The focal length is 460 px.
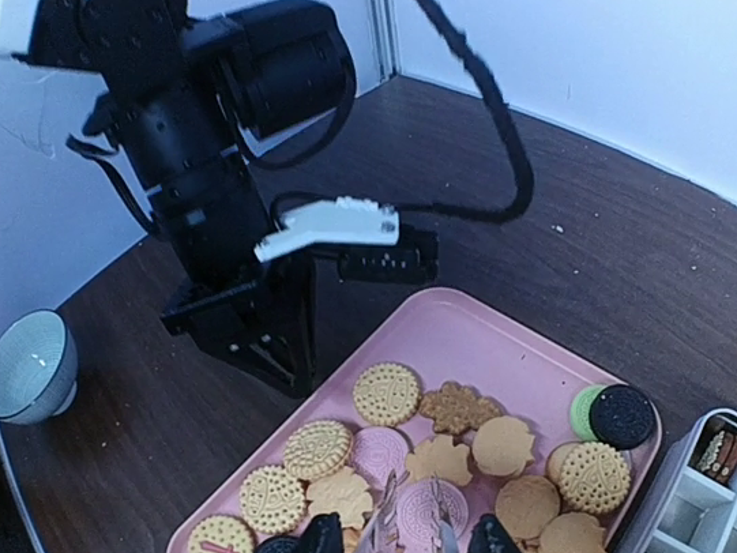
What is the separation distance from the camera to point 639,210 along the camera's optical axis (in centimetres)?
41.6

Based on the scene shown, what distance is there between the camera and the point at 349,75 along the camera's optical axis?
230 mm

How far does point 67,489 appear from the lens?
0.300 meters

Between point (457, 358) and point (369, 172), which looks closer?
point (457, 358)

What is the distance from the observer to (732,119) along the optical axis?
372 mm

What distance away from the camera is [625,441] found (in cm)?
24.9

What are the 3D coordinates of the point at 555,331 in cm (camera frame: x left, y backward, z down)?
(-14.6, -34.0, 4.3)

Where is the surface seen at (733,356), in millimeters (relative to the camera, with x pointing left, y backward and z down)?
(-298, -292, 64)

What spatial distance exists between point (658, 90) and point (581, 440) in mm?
404

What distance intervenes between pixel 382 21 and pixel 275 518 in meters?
0.676

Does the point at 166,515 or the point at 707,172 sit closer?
the point at 166,515

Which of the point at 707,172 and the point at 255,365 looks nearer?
the point at 255,365

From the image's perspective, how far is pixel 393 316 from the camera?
35.8cm

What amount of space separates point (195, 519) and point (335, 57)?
0.297 metres

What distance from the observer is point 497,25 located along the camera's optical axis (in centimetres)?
53.1

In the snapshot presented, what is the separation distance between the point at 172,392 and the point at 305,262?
190mm

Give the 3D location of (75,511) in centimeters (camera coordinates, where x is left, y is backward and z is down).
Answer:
(23.8, -28.7, 18.5)

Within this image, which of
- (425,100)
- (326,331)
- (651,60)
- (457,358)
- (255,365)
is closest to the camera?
(255,365)

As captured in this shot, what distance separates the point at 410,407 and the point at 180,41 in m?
0.256

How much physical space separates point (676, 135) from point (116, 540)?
0.678 m

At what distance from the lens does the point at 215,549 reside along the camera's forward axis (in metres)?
0.255

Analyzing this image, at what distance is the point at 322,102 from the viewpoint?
0.227 metres

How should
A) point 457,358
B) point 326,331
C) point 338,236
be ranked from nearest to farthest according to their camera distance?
point 338,236 < point 457,358 < point 326,331
